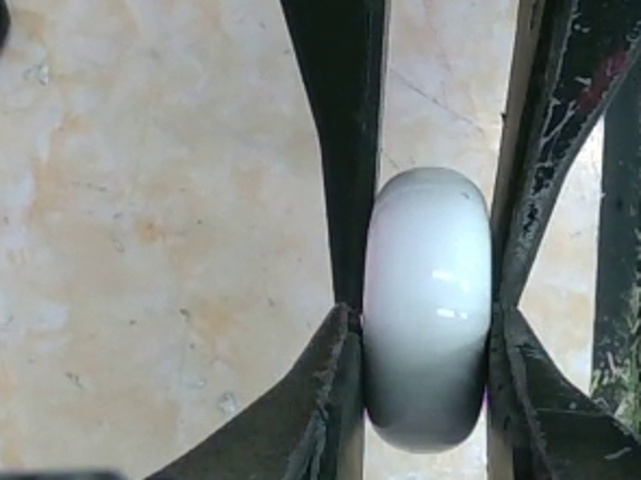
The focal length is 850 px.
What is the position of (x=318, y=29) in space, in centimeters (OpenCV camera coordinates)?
(0.0, -3.2, 13.0)

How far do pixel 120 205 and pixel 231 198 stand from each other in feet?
0.160

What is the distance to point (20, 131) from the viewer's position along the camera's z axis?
1.303ft

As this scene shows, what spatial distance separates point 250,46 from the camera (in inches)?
15.92

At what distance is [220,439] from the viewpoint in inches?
3.63

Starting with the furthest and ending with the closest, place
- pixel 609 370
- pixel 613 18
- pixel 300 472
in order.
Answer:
pixel 609 370 > pixel 613 18 > pixel 300 472

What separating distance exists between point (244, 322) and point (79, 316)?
0.233ft

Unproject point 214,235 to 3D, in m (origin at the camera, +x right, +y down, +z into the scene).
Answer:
(-0.047, -0.002, 0.391)

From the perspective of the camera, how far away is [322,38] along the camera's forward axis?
5.13 inches

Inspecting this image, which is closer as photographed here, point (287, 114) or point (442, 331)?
point (442, 331)

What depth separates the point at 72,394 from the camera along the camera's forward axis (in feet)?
1.249

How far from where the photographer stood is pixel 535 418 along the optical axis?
0.308 ft

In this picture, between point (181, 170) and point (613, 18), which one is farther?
point (181, 170)

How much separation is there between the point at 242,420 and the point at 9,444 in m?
0.312

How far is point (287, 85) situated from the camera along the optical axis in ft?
1.318

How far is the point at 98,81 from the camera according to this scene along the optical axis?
1.315ft

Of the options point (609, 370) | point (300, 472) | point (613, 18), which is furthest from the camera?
point (609, 370)

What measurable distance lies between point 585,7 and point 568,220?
287mm

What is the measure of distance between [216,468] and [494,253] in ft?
0.290

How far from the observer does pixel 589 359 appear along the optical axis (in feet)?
1.268

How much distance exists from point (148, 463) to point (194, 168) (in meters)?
0.131

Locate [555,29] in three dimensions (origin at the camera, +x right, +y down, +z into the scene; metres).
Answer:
(0.036, -0.032, 0.125)

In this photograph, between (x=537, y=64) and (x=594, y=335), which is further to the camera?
(x=594, y=335)
